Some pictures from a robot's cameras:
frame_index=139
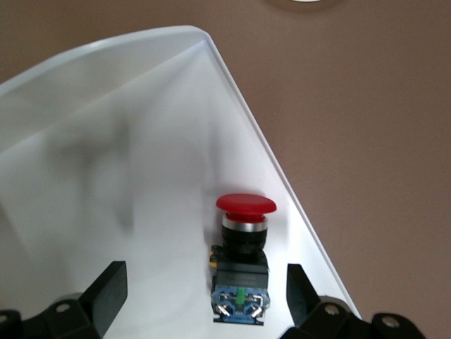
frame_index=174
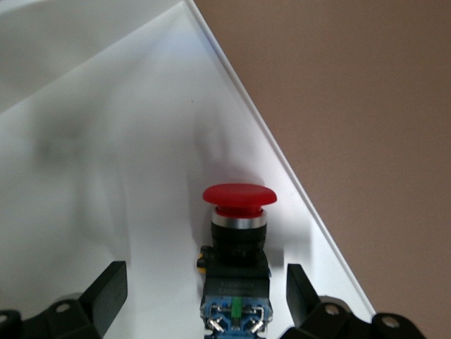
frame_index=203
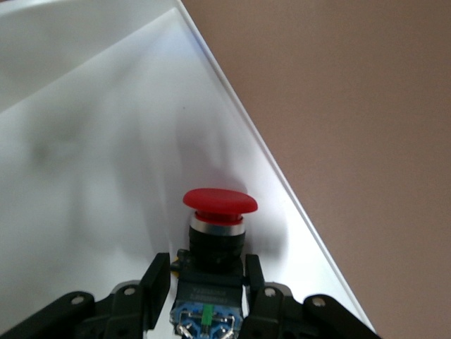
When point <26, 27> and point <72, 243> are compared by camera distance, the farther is point <72, 243>.
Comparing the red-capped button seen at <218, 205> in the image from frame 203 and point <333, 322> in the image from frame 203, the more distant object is the red-capped button seen at <218, 205> in the image from frame 203.
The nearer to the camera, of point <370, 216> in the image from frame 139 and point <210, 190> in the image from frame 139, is point <210, 190> in the image from frame 139.
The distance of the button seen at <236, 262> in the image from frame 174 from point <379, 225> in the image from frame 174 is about 11.3 centimetres.
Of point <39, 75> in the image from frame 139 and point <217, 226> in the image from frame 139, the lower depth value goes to point <39, 75> in the image from frame 139.
